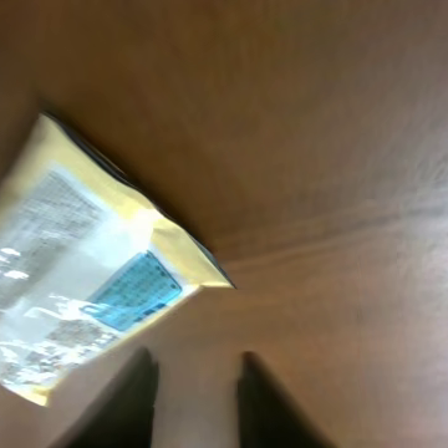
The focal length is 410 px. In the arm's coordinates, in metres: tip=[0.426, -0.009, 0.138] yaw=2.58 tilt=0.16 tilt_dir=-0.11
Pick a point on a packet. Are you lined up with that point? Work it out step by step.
Packet: pixel (75, 265)
Where the gripper would land: (234, 162)
Offset right in the image ≈ -0.089 m
Offset up in the image ≈ -0.061 m
Image right, in the arm's axes = (cos(yaw), sin(yaw)) = (cos(2.58), sin(2.58)) = (-0.846, 0.533)
Image up, in the arm's axes = (-sin(yaw), cos(yaw)) = (-0.533, -0.846)
Move = offset right × image right + offset up × image up = -0.089 × (-0.846, 0.533) + (-0.061) × (-0.533, -0.846) = (0.108, 0.004) m
Goal = tip + move = (0.426, -0.009) + (0.108, 0.004) = (0.534, -0.005) m
Length of the move = √(0.108² + 0.004²) = 0.108 m
Lined up (within 0.02 m)? 0.108 ≥ 0.02, so no
